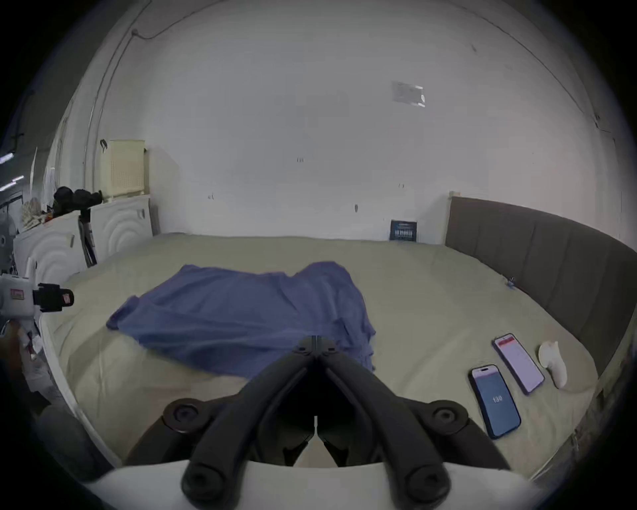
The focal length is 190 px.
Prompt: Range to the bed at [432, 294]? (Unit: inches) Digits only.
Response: 18.4

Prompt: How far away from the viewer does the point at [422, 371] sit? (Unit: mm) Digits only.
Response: 248

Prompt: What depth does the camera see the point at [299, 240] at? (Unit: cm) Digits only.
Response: 106.0

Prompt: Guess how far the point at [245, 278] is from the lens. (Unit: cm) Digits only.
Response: 52.7

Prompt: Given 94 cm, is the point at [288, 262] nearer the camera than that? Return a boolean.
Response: true

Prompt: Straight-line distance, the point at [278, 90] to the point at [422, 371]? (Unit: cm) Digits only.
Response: 144.0

